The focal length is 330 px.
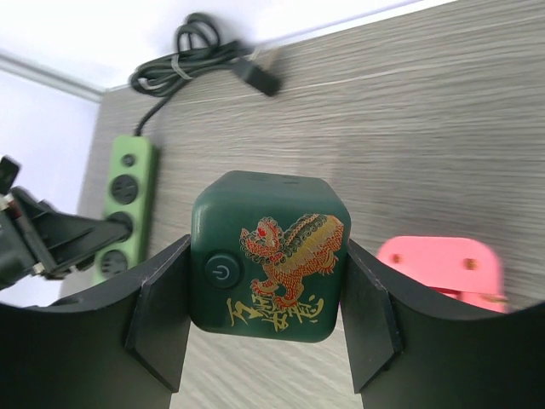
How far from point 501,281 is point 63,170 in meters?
0.71

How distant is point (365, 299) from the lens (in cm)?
10.0

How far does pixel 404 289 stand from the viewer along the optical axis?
8.6 cm

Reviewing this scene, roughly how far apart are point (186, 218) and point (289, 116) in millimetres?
161

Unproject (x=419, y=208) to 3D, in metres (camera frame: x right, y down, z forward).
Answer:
(0.083, 0.002, 0.189)

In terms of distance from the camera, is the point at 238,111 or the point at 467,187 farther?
the point at 238,111

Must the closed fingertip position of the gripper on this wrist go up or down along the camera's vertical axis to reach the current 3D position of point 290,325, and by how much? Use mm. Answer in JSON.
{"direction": "down", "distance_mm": 25}

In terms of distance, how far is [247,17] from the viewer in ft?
0.93

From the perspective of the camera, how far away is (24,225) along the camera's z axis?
0.33 meters

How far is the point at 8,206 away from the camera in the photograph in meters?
0.33

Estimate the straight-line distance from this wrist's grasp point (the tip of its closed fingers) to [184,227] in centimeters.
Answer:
22.7

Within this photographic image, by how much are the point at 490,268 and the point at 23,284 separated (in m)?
0.74

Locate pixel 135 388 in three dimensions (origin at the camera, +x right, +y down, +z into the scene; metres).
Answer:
(-0.034, 0.046, 0.081)

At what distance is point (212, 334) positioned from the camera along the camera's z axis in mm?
298

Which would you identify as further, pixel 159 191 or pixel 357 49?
pixel 159 191

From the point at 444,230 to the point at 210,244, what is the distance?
130 millimetres

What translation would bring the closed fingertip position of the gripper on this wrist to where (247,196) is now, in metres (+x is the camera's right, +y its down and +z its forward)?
(-0.006, -0.021, -0.038)

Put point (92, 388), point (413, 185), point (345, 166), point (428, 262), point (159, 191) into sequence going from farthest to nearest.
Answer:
point (159, 191), point (345, 166), point (413, 185), point (428, 262), point (92, 388)

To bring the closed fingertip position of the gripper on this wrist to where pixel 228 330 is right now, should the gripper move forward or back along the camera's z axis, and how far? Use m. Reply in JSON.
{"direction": "back", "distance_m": 0.031}

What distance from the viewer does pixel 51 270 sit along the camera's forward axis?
1.102 feet

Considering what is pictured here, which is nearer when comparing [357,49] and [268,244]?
[268,244]

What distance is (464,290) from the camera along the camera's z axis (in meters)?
0.15

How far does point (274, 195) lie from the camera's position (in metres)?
0.11

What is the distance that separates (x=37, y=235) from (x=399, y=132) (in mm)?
349

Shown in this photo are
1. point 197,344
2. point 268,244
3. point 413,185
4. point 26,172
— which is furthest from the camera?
point 26,172

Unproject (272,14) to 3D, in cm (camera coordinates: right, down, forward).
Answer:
(-0.1, -15.5, 27.1)

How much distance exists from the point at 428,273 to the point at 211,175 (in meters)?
0.23
